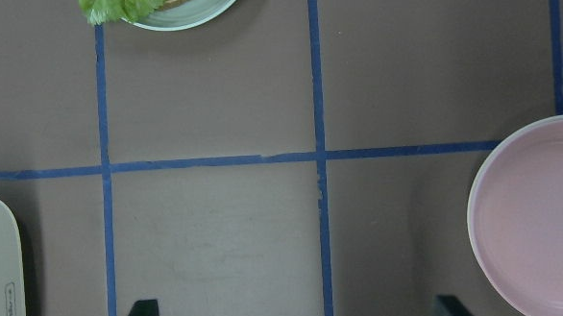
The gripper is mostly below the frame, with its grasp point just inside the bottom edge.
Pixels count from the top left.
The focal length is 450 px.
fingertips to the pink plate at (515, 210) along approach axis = 28.8 centimeters.
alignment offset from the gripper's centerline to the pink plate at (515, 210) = 24.5 centimeters right, then 3.9 centimeters down.
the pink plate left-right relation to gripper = Right.
